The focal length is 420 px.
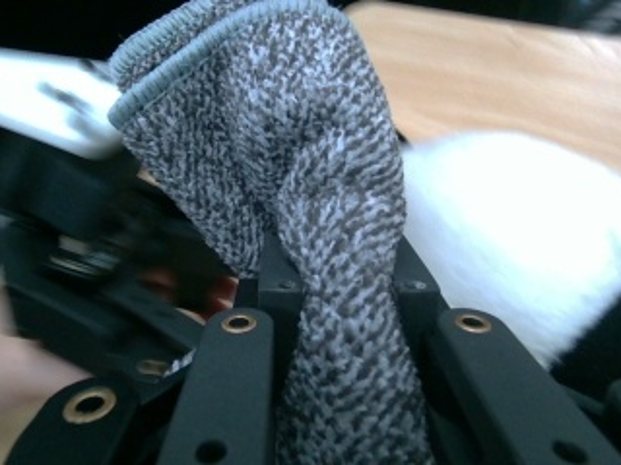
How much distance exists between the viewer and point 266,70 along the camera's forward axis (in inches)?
3.16

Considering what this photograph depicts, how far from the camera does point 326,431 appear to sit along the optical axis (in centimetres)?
6.9

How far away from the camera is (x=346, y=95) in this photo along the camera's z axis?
0.262 ft

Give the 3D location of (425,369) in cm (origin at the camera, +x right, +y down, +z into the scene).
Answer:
(2.1, 2.5, 7.6)

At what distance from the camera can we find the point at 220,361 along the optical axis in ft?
0.20

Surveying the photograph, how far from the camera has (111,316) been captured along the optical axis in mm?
134

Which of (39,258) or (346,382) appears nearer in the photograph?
(346,382)

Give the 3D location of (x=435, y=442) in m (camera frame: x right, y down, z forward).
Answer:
(0.020, 0.033, 0.067)

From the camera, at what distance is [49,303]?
0.13 metres

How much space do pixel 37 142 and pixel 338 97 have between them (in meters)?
0.09

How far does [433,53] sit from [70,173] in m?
0.37

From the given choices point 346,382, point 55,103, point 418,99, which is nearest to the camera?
point 346,382

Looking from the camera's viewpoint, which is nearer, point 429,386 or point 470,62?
point 429,386

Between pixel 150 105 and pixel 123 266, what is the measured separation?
83mm

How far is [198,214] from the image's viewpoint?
9.3 cm

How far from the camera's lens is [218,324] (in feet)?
0.23

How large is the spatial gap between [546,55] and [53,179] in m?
0.38

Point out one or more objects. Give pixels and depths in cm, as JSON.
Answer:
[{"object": "grey knitted sock", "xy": [294, 183], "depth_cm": 8.3}]
